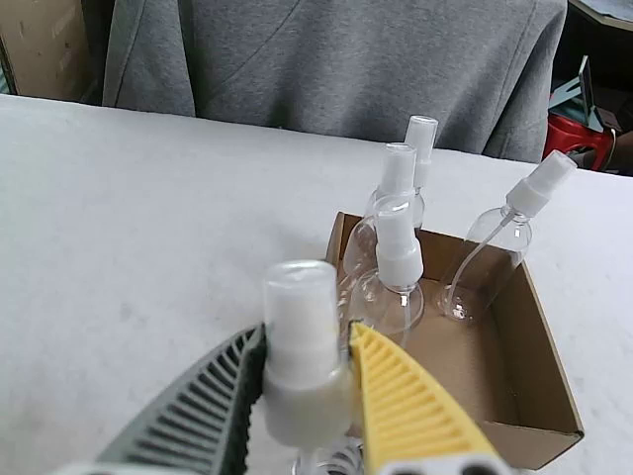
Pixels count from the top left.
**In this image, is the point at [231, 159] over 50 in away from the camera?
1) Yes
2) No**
2)

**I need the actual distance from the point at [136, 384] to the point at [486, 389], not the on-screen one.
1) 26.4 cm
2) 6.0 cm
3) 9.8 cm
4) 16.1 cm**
1)

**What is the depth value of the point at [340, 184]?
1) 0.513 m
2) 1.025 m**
1)

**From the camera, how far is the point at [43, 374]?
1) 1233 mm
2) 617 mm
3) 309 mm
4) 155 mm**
3)

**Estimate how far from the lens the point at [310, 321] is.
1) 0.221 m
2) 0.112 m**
2)

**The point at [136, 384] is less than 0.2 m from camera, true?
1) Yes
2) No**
2)

